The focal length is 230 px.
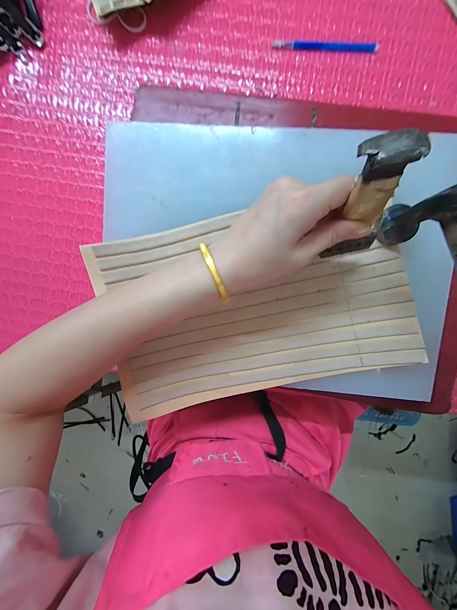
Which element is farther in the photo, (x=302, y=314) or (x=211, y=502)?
(x=302, y=314)

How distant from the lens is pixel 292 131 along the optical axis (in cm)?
21.8

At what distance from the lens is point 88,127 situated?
0.272 meters

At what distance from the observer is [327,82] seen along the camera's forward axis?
25.1 cm

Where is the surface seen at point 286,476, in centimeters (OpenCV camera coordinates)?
(5.9, 17.3, 22.7)

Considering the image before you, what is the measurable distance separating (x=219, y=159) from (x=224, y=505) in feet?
1.006

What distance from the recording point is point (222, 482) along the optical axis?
0.203 metres

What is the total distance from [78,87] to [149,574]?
0.471m

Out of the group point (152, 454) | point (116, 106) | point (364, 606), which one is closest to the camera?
point (364, 606)

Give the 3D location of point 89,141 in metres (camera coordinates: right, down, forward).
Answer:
(-0.169, -0.198, 0.273)

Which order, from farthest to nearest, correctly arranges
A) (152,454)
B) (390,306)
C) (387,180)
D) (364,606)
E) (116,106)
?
(152,454)
(116,106)
(390,306)
(364,606)
(387,180)

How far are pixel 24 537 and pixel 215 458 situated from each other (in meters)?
0.163

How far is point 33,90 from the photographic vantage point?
0.271m

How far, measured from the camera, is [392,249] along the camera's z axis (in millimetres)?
221

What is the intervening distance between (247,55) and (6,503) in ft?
1.434

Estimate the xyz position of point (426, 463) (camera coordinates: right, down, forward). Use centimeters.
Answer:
(89.9, 71.9, 102.4)

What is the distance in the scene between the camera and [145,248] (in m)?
0.233

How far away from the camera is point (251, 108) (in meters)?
0.239

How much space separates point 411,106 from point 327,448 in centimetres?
48.5

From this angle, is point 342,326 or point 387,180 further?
point 342,326

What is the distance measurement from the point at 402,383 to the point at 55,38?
55.2cm

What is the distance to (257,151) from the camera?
0.223 metres

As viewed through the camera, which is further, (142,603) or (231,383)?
(231,383)
